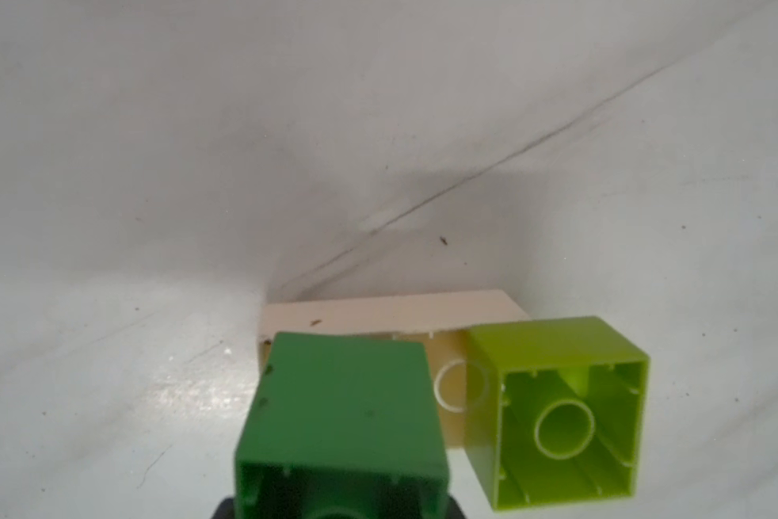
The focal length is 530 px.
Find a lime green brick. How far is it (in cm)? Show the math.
Location: (555, 375)
Endpoints: (467, 413), (642, 413)
Span in the image = 642 − 467 = 175 px
Real span ≈ 3.5 cm
Distance = focal length × real span / span in the image = 530 × 3.5 / 175 = 10.6 cm
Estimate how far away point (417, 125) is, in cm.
13.3
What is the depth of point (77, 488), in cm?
14.8
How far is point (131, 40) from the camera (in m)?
0.123
